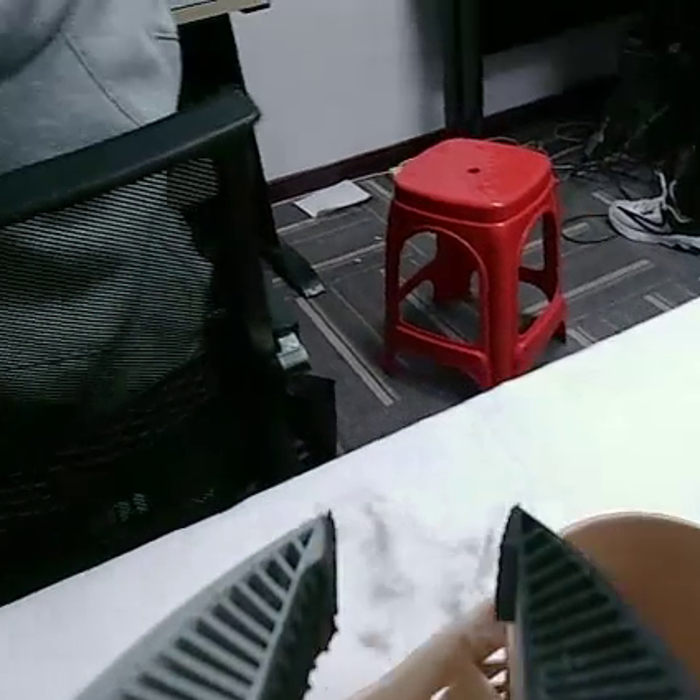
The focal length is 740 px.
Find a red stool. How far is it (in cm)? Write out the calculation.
Position in the image: (474, 250)
Opposite edges: (472, 378), (482, 139)
Size in the image = √((482 − 472)² + (378 − 139)²) = 239 px
Physical size ≈ 46.6 cm
Distance from the camera = focal length × physical size / size in the image = 740 × 46.6 / 239 = 144.3 cm
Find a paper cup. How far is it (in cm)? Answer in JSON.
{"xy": [692, 628], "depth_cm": 21.8}
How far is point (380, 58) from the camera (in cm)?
202.9
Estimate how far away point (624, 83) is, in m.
2.194
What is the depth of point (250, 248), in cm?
59.2
